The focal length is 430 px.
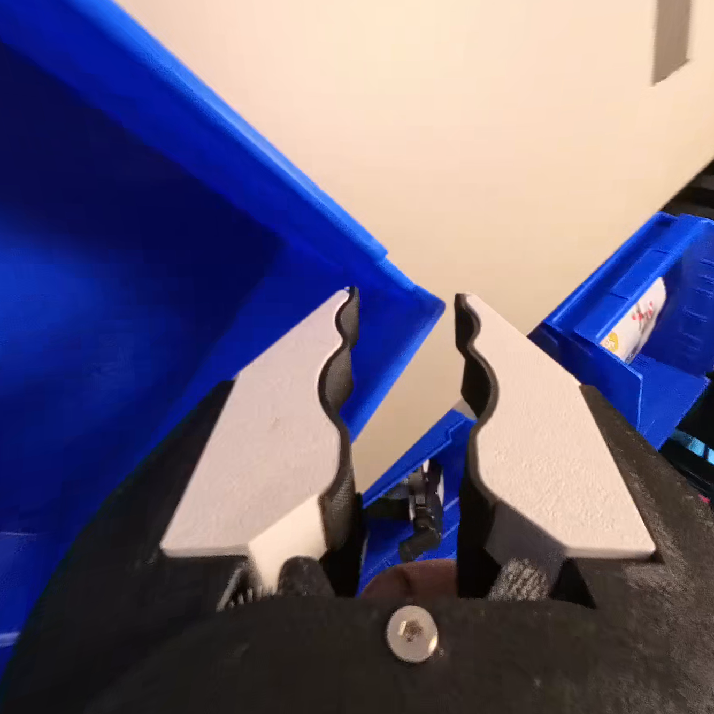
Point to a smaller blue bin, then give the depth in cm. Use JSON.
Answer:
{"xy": [699, 313], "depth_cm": 50.2}

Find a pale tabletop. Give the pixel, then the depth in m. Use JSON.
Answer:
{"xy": [454, 36], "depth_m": 0.210}

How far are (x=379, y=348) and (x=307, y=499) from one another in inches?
3.82

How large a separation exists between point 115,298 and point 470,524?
179 mm

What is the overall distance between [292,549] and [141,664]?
0.88 inches

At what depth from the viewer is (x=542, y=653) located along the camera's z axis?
0.049 m

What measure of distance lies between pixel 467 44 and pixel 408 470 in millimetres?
329

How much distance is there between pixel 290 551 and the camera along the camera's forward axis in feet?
0.230

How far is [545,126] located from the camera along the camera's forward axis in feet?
0.871

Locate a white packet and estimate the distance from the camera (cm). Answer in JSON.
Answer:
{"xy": [638, 324], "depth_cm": 50.1}

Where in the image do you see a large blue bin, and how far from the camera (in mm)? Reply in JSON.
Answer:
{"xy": [82, 247], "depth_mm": 182}

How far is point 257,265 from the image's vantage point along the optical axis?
214 millimetres

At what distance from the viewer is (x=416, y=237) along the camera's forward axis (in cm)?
26.0

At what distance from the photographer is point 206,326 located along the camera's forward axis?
218mm

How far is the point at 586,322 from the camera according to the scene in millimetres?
409

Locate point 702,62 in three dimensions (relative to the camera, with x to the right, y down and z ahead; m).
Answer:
(0.287, -0.245, 0.310)

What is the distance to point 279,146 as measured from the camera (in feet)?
0.653

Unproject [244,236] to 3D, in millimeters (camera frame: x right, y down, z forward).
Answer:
(-50, -57, 205)
